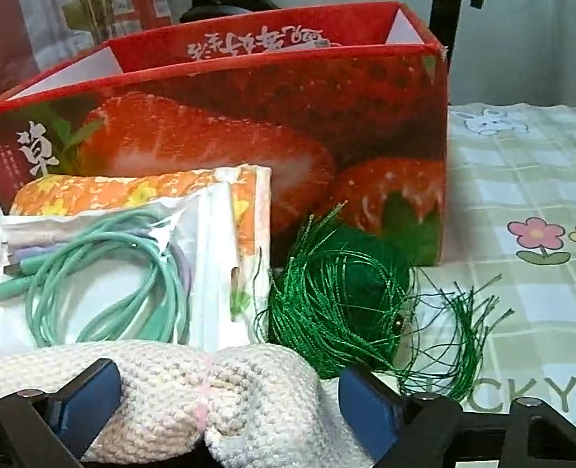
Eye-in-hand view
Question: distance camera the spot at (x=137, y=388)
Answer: Approx. 12.7cm

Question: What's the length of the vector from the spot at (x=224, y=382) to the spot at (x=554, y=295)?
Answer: Approx. 20.4cm

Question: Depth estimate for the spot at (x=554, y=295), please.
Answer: Approx. 23.9cm

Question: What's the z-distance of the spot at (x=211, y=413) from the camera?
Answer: Approx. 12.3cm

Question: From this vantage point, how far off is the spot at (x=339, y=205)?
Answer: Approx. 26.1cm

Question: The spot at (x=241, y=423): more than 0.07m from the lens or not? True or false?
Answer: True

